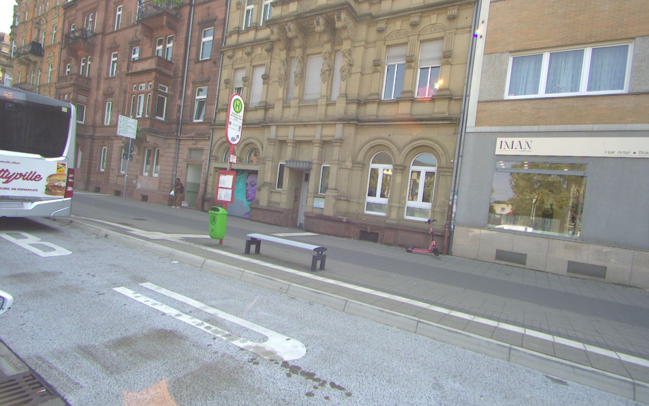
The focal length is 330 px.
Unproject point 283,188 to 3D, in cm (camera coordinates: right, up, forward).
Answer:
(-203, 107, 1583)

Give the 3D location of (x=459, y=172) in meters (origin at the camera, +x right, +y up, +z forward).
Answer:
(4.84, 1.39, 12.07)

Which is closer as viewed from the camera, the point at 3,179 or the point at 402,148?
the point at 3,179

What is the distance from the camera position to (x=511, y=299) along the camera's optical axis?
6388 mm

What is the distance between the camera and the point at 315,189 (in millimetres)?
15051

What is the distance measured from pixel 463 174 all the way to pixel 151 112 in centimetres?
1812

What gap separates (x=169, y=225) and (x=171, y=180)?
9.74 m

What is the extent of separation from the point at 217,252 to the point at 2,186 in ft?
15.3

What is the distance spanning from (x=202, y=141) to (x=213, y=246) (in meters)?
13.4

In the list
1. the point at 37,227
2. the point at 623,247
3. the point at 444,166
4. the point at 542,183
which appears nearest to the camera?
the point at 37,227

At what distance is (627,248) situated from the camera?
9568 millimetres

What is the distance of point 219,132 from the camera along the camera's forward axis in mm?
18895

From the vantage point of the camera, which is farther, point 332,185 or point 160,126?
point 160,126

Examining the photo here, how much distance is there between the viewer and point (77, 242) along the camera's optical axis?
7167mm

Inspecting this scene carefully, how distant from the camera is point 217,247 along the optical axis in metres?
7.77

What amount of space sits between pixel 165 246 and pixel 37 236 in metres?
2.96

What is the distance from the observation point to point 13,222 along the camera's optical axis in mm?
8674

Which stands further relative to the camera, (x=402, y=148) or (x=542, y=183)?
(x=542, y=183)

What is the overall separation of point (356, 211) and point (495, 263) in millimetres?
5607

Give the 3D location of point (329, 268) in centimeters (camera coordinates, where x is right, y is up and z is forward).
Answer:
(7, -114, 705)

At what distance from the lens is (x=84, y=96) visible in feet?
87.1

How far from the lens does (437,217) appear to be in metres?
12.5

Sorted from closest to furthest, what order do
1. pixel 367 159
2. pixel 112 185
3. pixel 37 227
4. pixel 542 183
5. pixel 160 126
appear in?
pixel 37 227 → pixel 367 159 → pixel 542 183 → pixel 160 126 → pixel 112 185
